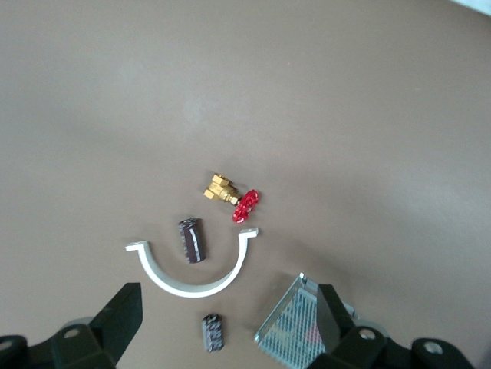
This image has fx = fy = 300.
How far should the jaws open to grab one of the capacitors (centimeters)? No need to be exact. Write numbers in words.
Three centimetres
How much length does the capacitors have (centimeters)? No need to be exact. Write numbers in words.
Seven centimetres
I'd like the distance from the camera to the capacitors. Give it in centimeters. No need to be exact. Write numbers in words.
Forty-three centimetres
